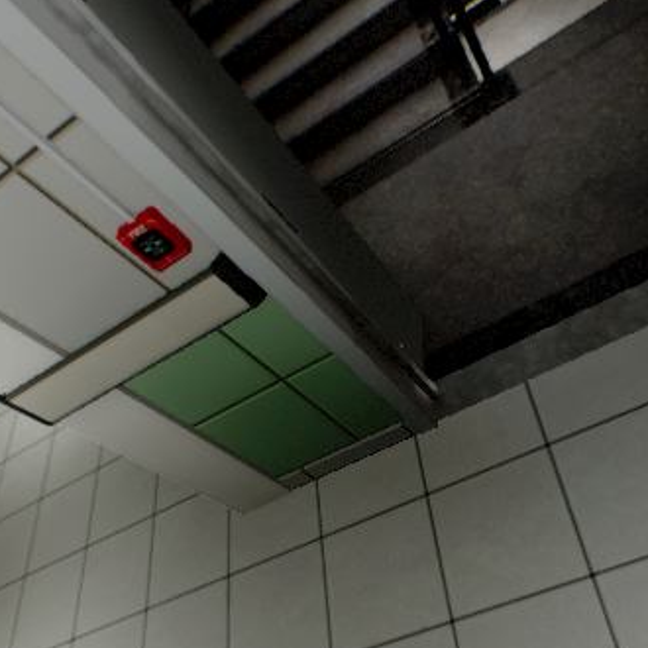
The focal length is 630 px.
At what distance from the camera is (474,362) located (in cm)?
257

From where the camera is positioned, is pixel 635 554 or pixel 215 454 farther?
pixel 215 454

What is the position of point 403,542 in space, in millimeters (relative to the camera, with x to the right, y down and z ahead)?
(304, 837, 2269)

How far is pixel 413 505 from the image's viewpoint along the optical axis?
234 cm

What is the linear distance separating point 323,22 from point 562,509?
10.4 feet

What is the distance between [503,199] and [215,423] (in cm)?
171

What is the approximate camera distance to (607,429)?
2051 millimetres

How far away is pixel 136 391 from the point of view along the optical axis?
2249 mm

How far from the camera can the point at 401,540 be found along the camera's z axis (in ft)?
7.48

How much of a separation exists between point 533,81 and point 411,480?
7.36 feet

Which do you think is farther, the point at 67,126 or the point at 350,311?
the point at 350,311

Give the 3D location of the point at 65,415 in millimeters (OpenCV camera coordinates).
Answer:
(-862, 329, 2228)

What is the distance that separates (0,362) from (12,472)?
8.77 feet

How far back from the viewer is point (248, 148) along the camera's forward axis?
2082 millimetres

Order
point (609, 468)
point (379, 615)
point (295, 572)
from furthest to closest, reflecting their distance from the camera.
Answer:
1. point (295, 572)
2. point (379, 615)
3. point (609, 468)

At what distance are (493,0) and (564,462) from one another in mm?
7046

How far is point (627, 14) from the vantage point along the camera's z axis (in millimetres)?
3269

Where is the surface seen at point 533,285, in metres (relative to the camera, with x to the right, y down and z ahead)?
(0.89, -0.15, 2.62)

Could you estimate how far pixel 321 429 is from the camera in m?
2.48

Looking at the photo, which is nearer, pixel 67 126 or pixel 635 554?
pixel 67 126

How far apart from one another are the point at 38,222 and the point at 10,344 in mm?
456

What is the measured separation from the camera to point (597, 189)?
2717 millimetres

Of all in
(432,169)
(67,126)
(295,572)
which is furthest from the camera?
(432,169)
